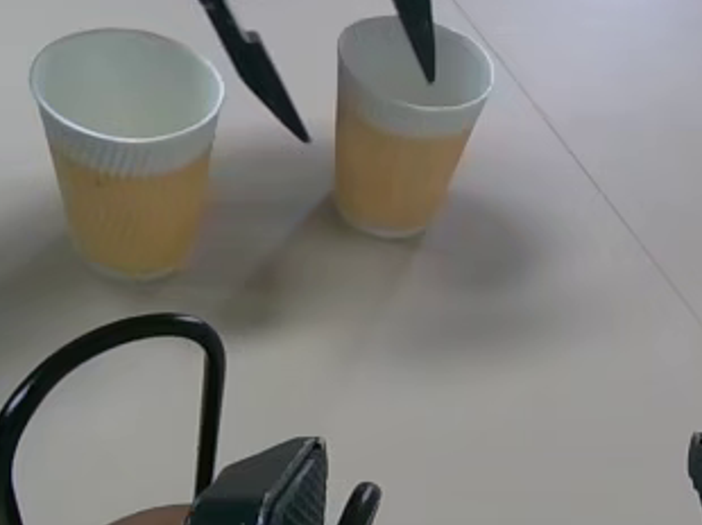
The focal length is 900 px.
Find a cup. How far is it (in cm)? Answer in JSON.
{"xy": [125, 98], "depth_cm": 36.8}
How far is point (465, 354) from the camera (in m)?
0.408
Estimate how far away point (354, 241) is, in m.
0.435
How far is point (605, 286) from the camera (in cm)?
45.4
